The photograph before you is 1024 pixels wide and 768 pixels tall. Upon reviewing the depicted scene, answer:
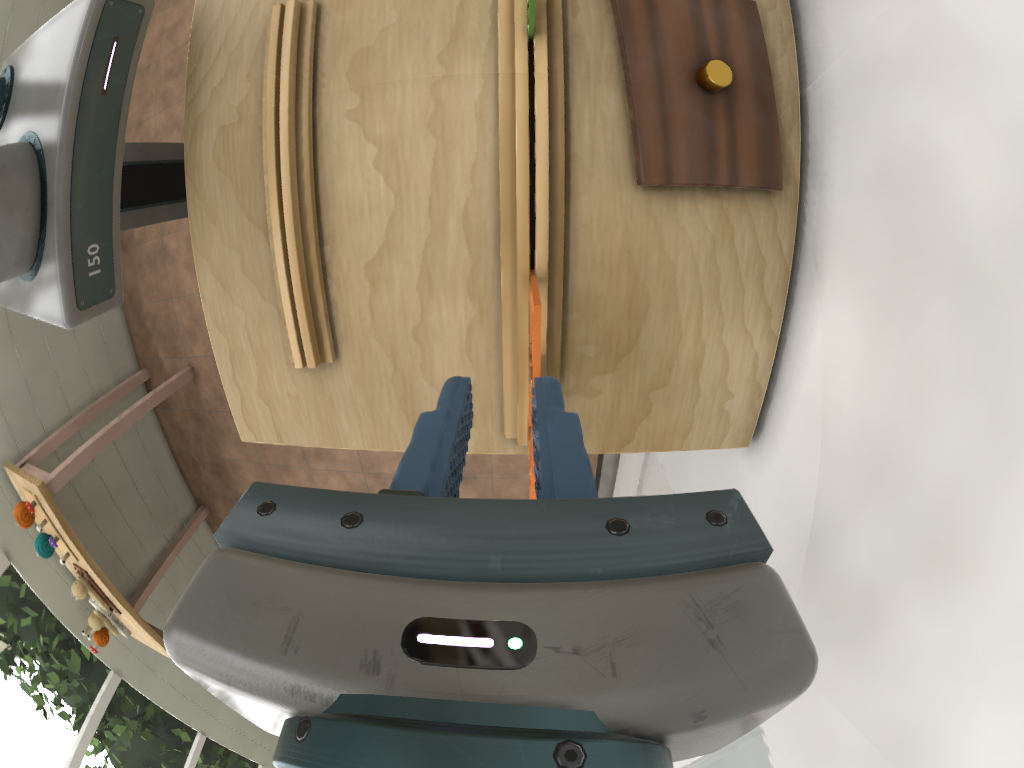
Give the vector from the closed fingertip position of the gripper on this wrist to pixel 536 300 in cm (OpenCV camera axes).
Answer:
(1.7, -5.1, 5.0)

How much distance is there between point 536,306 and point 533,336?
0.66 inches

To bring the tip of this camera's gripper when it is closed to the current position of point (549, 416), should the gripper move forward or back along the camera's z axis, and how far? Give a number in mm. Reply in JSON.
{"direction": "back", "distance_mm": 35}

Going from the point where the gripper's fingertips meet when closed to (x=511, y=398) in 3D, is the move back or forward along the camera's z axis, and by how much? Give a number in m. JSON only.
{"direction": "forward", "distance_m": 0.194}

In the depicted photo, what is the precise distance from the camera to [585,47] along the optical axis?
0.754 ft

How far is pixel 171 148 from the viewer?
0.45 meters

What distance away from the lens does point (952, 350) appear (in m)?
0.14

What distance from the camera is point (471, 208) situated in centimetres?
29.3

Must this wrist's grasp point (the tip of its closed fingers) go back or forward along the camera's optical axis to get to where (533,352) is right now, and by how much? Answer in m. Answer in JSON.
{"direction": "forward", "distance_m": 0.051}

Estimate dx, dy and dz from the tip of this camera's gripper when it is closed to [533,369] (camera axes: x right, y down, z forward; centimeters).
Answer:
(1.6, -1.4, 5.6)

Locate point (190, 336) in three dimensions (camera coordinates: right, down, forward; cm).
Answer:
(-126.5, -18.7, 119.3)

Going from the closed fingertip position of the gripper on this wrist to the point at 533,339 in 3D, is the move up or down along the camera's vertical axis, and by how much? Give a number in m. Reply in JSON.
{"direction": "up", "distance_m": 0.030}

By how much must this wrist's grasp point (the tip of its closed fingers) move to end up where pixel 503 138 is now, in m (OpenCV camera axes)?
(-0.003, -0.192, 0.098)

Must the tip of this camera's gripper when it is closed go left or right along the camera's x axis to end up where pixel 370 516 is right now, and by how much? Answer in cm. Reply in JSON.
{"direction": "left", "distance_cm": 2.3}

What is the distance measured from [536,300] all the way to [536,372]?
0.04 metres

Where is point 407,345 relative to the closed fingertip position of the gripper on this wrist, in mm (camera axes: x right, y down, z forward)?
(-90, -40, 182)

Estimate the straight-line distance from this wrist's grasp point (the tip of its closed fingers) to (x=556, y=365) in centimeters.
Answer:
18.5

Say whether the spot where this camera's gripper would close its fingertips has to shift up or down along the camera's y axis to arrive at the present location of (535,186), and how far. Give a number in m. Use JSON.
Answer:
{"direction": "up", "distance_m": 0.155}

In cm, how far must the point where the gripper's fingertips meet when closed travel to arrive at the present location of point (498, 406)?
20.8
